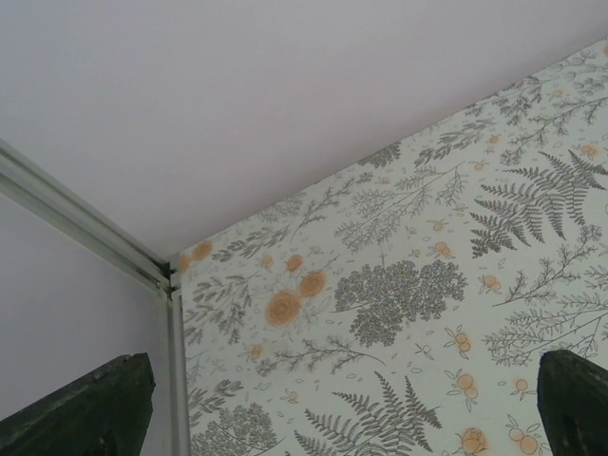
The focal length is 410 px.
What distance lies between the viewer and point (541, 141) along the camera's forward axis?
0.42 meters

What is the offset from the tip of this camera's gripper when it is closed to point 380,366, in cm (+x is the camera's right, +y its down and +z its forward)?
(5.9, 8.9, 26.6)

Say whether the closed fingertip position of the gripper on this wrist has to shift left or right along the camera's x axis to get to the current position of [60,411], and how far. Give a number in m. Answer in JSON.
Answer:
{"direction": "left", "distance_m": 0.048}

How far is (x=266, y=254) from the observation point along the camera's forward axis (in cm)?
49.3

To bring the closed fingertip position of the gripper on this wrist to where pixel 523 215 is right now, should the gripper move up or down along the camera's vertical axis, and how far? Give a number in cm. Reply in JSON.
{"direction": "up", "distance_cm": 4.7}

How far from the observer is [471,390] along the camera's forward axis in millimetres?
319

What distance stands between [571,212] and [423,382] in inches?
8.28

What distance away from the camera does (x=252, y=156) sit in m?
0.50

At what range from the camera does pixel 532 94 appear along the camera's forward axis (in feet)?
1.51

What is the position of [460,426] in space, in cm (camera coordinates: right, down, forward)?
(12.1, 15.4, 30.9)

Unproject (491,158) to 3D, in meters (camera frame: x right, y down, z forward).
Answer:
(0.206, -0.077, 0.436)

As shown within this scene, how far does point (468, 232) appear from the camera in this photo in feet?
1.31

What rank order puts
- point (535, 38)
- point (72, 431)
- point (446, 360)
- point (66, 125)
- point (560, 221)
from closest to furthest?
point (72, 431) < point (446, 360) < point (560, 221) < point (66, 125) < point (535, 38)

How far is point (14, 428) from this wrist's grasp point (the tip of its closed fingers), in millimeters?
61

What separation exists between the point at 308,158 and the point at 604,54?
1.215 feet

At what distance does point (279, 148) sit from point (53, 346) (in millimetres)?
305

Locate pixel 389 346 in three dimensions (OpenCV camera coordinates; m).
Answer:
(0.078, 0.107, 0.368)

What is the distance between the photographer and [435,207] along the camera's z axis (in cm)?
43.1

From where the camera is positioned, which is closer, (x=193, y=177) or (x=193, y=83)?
(x=193, y=83)

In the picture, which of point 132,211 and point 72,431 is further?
point 132,211

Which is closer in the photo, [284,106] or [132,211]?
[284,106]

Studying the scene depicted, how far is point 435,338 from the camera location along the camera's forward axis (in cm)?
35.4

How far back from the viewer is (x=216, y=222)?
0.56 metres

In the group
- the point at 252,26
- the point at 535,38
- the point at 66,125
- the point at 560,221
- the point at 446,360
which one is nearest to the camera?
the point at 446,360

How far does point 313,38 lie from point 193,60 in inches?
4.78

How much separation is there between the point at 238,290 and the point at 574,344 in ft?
1.10

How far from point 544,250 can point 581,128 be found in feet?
0.51
